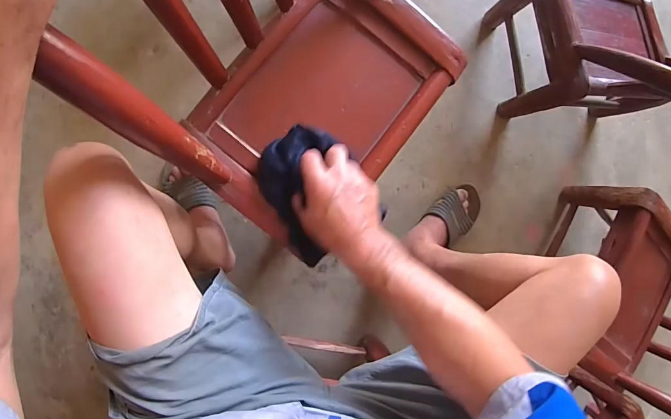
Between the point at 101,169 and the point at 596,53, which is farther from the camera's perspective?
the point at 596,53

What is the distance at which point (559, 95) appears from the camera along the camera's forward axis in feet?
2.06

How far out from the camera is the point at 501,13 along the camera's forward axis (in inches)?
30.72

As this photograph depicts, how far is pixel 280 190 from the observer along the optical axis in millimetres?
470

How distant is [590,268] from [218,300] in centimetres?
45.5

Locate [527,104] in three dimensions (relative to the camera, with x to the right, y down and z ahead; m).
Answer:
(0.410, -0.220, 0.748)

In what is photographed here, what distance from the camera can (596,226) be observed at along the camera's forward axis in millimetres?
934

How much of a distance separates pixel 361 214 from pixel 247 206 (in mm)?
149

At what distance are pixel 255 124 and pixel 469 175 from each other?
1.806 ft

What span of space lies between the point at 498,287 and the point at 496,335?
18.4 cm

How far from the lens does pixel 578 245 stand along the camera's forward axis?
920mm

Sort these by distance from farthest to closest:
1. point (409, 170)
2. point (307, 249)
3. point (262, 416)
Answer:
point (409, 170) > point (307, 249) > point (262, 416)

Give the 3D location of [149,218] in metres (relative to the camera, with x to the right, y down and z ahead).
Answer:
(-0.188, 0.010, 0.370)

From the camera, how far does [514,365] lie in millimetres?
327

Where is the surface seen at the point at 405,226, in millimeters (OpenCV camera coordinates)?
(151, 37, 847)

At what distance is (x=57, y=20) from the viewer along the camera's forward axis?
0.69m

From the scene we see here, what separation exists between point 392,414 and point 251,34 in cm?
48.0

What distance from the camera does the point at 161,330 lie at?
0.36 metres

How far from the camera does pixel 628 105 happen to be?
2.595ft

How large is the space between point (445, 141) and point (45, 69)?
784 mm

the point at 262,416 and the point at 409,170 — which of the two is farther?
the point at 409,170

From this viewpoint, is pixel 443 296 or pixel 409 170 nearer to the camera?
pixel 443 296

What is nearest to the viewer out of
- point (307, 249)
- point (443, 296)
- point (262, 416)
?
point (262, 416)
